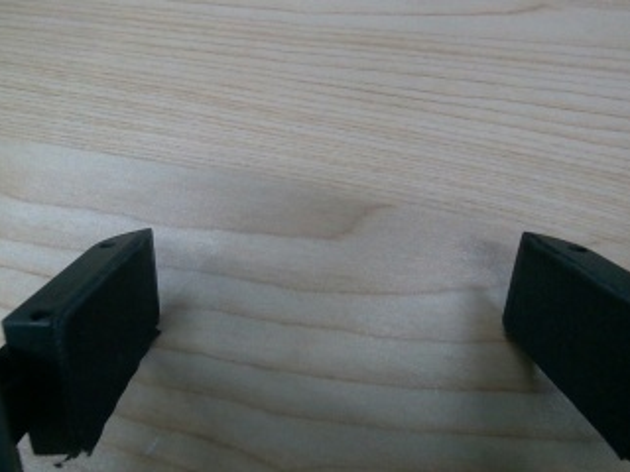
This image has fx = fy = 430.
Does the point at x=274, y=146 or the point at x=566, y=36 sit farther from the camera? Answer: The point at x=566, y=36.
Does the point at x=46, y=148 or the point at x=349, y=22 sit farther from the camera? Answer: The point at x=349, y=22.
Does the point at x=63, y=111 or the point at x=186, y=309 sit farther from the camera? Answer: The point at x=63, y=111.
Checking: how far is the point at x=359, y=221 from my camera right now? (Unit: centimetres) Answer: 11.4 centimetres.
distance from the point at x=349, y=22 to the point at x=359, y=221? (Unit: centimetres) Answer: 8.0 centimetres.
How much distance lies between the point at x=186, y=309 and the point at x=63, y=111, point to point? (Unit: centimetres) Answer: 7.8 centimetres.
